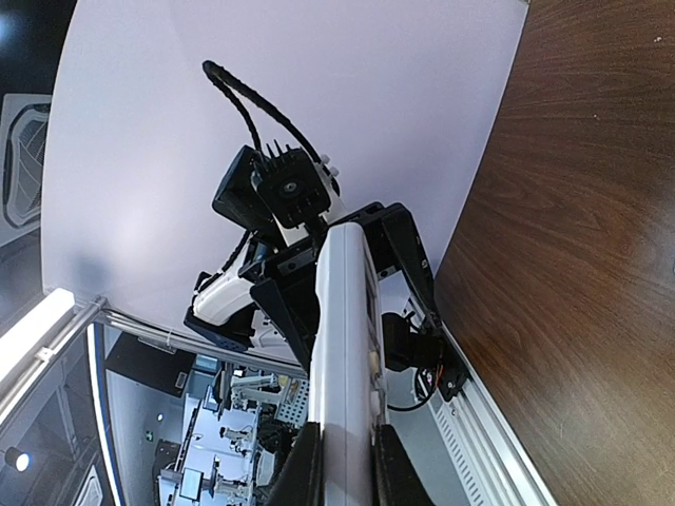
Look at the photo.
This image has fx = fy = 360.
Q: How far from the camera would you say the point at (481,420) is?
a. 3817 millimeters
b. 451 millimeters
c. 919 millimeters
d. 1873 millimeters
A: b. 451 millimeters
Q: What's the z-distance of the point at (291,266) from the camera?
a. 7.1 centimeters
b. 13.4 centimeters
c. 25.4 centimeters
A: c. 25.4 centimeters
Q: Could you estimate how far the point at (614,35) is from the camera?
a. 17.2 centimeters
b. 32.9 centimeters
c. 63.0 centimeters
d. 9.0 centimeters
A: b. 32.9 centimeters
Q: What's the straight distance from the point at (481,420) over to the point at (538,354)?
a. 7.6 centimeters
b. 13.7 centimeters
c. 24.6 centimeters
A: b. 13.7 centimeters
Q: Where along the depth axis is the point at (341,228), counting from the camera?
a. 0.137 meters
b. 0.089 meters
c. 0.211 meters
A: a. 0.137 meters
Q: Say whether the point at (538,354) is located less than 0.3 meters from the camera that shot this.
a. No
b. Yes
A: a. No
